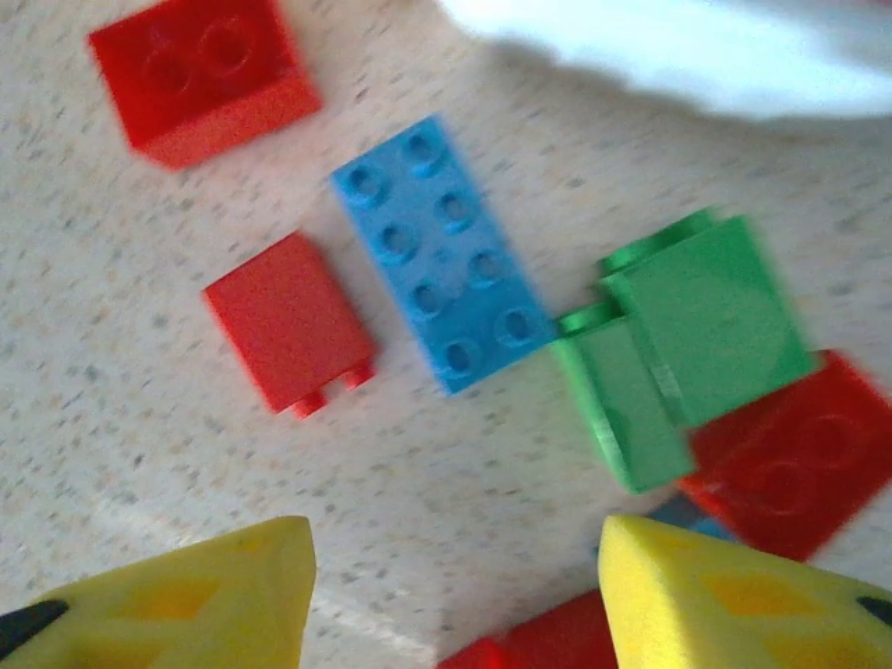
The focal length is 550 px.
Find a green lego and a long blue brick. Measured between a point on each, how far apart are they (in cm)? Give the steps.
Green lego: pixel (717, 335), depth: about 11.9 cm
Long blue brick: pixel (443, 258), depth: about 13.3 cm
Gap in the image plane: about 6.3 cm
Depth gap = 13.3 - 11.9 = 1.4 cm
Straight-line distance = sqrt(gap in the image plane^2 + depth gap^2) = sqrt(6.3^2 + 1.4^2) = 6.5 cm
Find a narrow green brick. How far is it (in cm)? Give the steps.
Location: (639, 442)
Opposite edges: (578, 311), (658, 484)
Apparent size = sqrt((658 - 578)^2 + (484 - 311)^2) = 191 px
True size: about 4.3 cm
Distance from the camera = focal length * true size / apparent size = 550 * 4.3 / 191 = 12.4 cm
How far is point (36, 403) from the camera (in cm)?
16.3
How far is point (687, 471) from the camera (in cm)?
12.1
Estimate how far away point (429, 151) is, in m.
0.132
